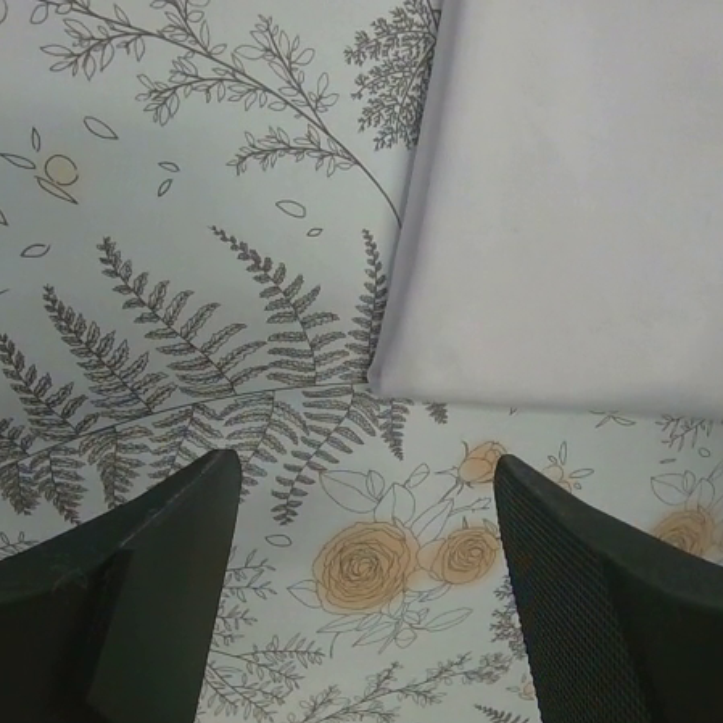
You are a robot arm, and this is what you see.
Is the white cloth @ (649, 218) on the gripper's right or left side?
right
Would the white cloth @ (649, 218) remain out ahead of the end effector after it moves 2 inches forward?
Yep
